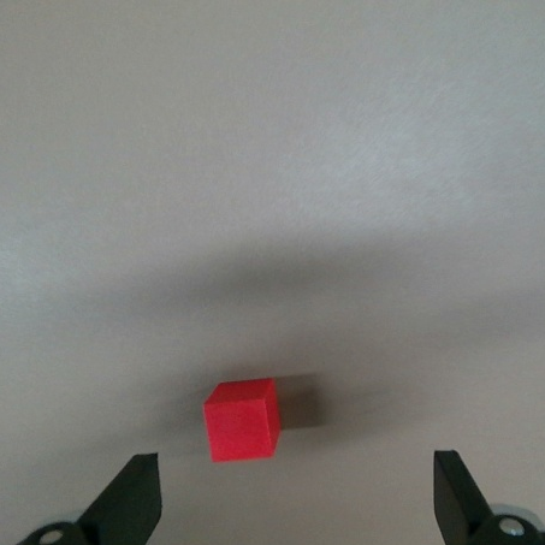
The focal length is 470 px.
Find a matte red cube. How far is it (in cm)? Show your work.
Position in the image: (241, 409)
Edges: (238, 382), (246, 459)
Span in pixels = √((246 - 238)² + (459 - 382)²) = 77 px
Real span ≈ 4.4 cm
Depth = focal length · real span / span in pixels = 470 · 4.4 / 77 = 26.9 cm
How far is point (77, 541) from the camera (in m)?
0.102
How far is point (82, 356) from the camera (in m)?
0.284
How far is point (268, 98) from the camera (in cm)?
25.8
